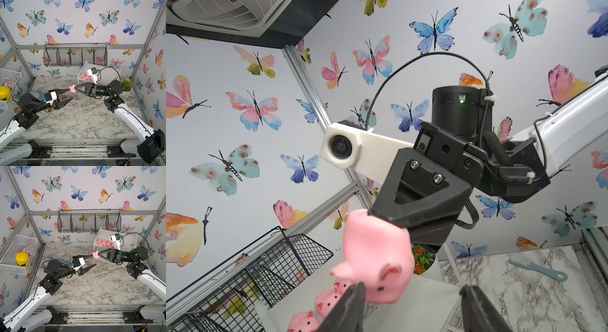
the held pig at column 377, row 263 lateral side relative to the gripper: left
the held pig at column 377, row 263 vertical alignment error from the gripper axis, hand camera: up by 1.5 cm
